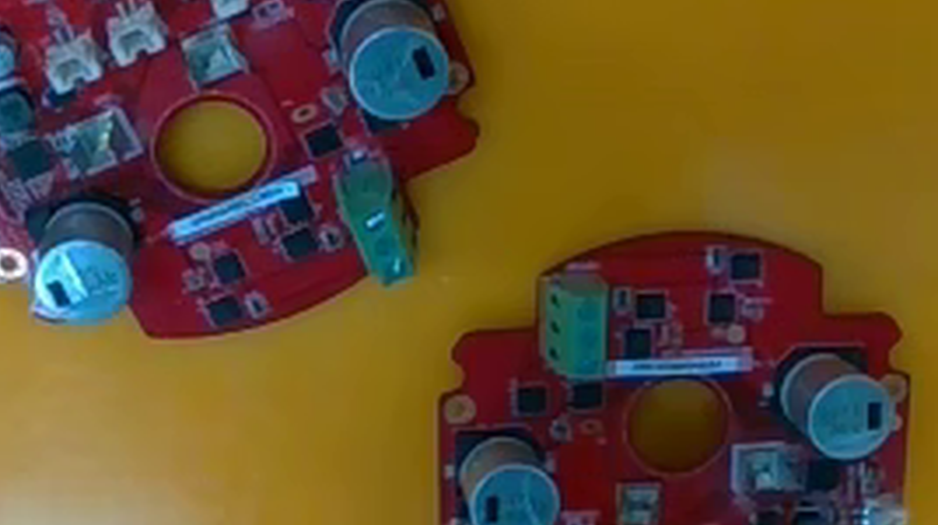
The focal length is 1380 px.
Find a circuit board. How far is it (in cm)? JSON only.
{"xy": [803, 439], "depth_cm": 26.2}
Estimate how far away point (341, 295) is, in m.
0.255
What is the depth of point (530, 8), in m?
0.238
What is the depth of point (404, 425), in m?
0.266
